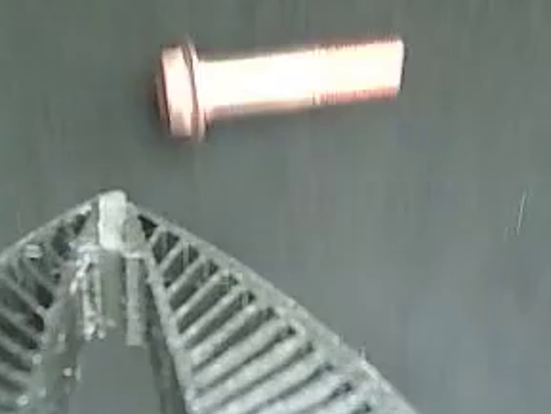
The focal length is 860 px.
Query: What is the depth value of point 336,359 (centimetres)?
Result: 9.9 centimeters.
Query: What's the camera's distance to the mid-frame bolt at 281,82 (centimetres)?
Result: 23.3 centimeters.
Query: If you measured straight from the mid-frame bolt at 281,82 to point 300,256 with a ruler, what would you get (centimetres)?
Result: 5.4 centimeters.
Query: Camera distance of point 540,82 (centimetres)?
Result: 25.7 centimeters.
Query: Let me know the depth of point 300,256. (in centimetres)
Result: 25.8 centimeters.
